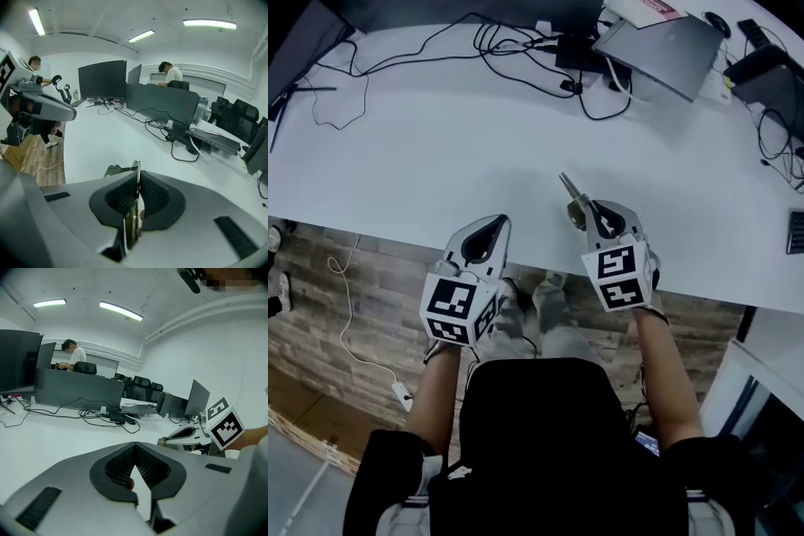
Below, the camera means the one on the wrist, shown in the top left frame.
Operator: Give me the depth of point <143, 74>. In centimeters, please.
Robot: about 381.6 cm
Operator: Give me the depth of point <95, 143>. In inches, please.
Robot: about 13.5 in
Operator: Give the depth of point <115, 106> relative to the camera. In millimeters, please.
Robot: about 902 mm
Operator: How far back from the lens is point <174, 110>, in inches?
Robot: about 17.1 in
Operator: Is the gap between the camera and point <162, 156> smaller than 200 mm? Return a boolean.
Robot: false
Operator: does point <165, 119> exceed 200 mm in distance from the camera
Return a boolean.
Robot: true
